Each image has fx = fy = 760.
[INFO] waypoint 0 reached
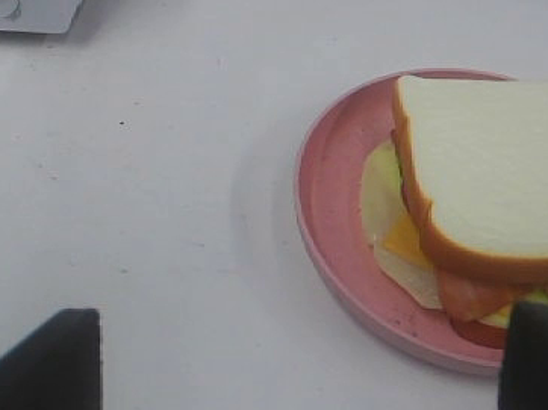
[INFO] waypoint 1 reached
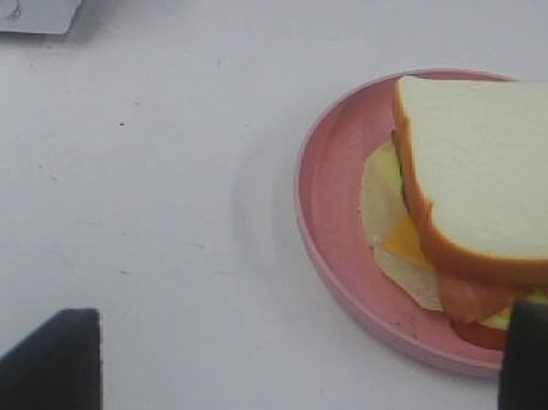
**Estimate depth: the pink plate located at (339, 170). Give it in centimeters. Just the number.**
45.1

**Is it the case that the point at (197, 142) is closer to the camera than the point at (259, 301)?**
no

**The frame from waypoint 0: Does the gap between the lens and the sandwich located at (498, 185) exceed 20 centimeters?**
yes

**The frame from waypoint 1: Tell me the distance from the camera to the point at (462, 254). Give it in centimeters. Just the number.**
37.3

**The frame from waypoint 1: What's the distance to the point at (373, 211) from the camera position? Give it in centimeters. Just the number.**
43.1

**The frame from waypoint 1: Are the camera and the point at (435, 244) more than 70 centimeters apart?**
no

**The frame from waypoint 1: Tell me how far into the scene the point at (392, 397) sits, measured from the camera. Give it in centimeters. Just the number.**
38.3

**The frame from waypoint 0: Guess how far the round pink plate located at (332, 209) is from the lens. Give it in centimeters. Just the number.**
43.6

